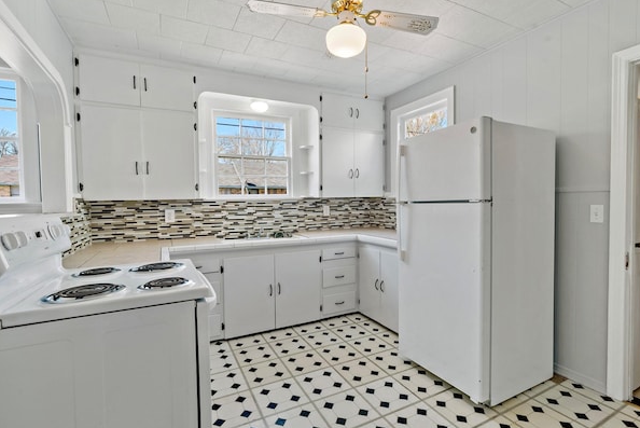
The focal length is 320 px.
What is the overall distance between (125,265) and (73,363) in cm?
70

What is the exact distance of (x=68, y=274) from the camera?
1.58 metres

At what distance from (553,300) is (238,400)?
2124mm

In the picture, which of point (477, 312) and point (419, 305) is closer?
point (477, 312)

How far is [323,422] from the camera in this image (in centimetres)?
176

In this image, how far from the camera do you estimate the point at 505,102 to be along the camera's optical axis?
97.4 inches

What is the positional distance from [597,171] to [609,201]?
19 cm

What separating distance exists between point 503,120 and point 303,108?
1.99 meters

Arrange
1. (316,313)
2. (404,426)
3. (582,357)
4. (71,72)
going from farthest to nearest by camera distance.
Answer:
(316,313) > (71,72) > (582,357) > (404,426)

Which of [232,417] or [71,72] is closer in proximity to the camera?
[232,417]

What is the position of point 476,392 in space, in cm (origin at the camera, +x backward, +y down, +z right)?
(-181, 101, 89)

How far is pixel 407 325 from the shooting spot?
2329 mm

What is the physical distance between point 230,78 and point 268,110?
1.86ft

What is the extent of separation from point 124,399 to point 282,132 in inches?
115

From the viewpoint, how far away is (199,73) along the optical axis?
9.49 ft

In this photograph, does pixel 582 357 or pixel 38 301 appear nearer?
pixel 38 301

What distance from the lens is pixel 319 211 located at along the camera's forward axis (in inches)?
150

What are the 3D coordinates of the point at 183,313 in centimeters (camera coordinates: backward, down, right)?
(-127, 38, -53)

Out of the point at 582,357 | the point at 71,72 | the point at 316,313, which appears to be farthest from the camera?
the point at 316,313

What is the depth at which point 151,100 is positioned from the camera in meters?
2.73

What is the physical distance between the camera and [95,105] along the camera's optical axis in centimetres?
255

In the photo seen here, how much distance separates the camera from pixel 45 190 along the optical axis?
217cm

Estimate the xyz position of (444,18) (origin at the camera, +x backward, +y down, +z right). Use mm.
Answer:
(-2098, -1288, 824)
